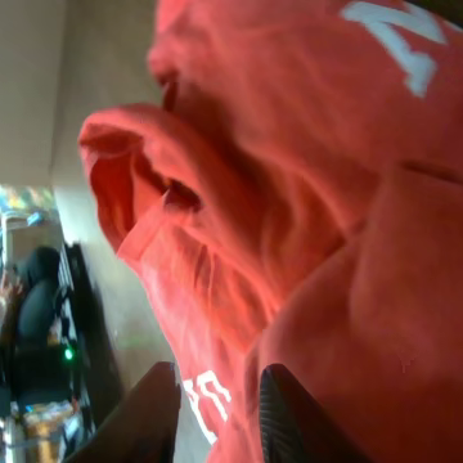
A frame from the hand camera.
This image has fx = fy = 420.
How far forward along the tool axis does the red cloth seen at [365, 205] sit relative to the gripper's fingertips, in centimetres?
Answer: 4.5 cm
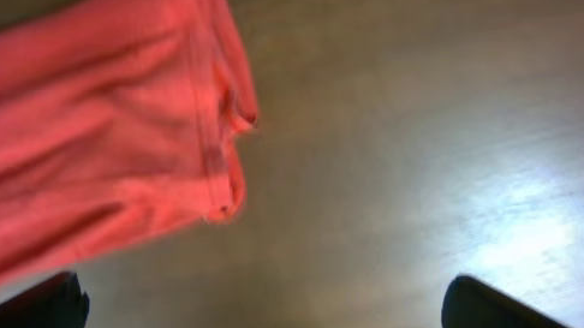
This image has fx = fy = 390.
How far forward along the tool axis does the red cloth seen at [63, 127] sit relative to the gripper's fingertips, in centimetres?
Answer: 19.7 cm
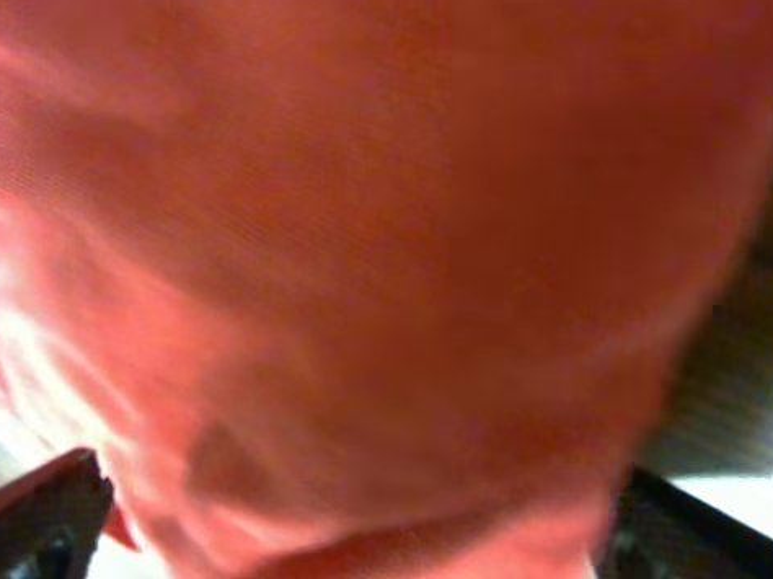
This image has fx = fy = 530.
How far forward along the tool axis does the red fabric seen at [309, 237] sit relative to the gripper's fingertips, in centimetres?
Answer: 1.6 cm
